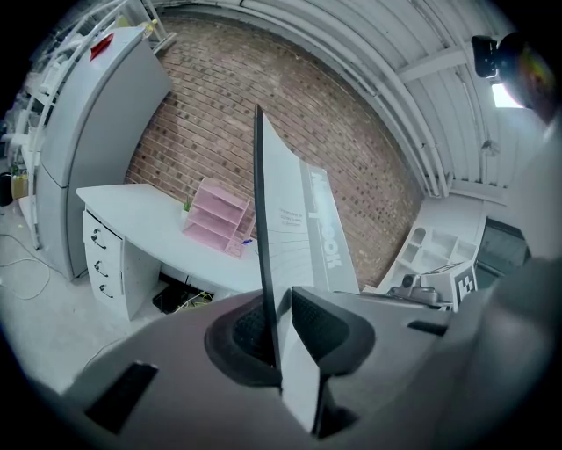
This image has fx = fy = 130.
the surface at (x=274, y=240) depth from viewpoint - 10.1 centimeters.
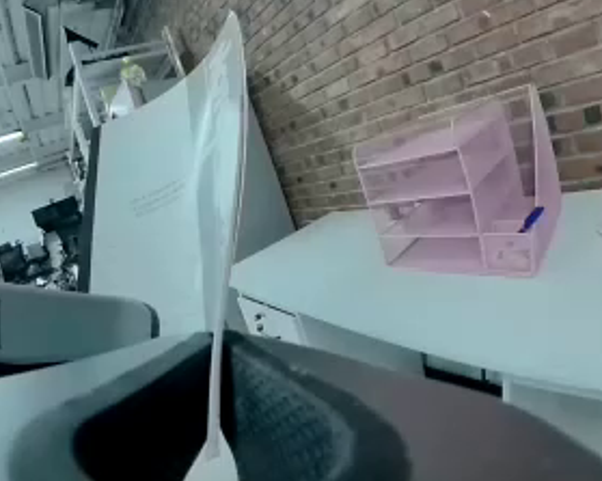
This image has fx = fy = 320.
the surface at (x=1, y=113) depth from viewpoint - 263.4 centimeters.
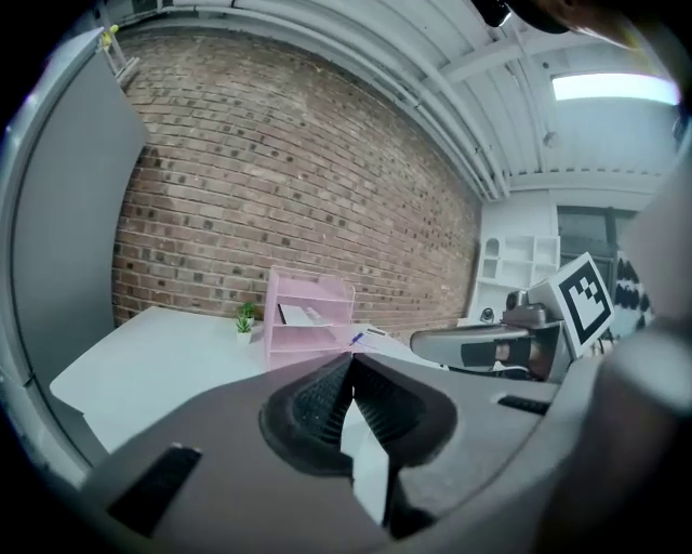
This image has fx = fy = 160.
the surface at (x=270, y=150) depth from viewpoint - 62.4 centimeters.
